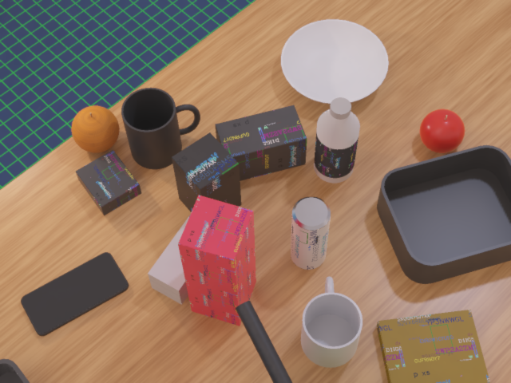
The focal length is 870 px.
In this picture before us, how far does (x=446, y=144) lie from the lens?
1.356 m

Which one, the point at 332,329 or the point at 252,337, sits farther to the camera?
the point at 332,329

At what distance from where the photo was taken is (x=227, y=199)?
1.312 metres

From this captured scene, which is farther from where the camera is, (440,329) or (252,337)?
(440,329)

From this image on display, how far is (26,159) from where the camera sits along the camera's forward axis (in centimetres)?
238.7

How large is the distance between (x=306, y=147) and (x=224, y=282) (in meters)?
0.306

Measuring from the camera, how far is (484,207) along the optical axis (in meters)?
1.346

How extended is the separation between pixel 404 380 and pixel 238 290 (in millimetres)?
261

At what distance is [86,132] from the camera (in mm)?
1358

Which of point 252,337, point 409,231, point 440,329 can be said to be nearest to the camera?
point 252,337

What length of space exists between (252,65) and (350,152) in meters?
0.286

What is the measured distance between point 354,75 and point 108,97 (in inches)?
46.04

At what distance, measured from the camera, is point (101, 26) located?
8.605 feet

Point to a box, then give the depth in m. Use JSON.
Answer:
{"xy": [264, 141], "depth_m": 1.327}

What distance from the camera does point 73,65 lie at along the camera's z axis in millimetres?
2550

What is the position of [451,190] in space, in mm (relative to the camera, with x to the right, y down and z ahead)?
(306, -2, 1362)

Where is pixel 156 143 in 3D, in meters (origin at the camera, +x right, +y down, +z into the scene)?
(-0.152, -0.074, 1.331)

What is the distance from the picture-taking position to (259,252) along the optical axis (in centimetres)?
131.6
